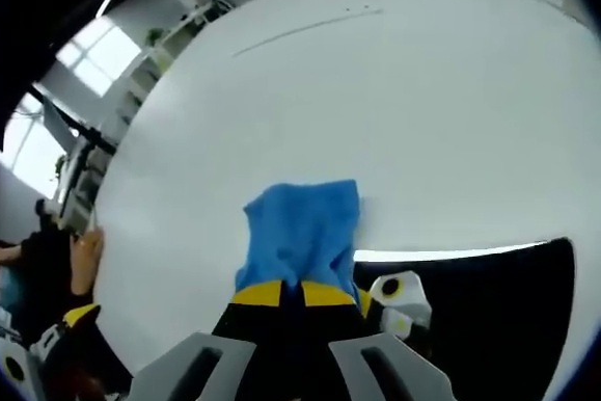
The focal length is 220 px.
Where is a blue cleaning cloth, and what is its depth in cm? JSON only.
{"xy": [302, 224], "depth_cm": 11.3}
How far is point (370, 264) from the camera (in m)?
0.118
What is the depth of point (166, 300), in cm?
18.6
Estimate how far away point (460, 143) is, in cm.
12.2
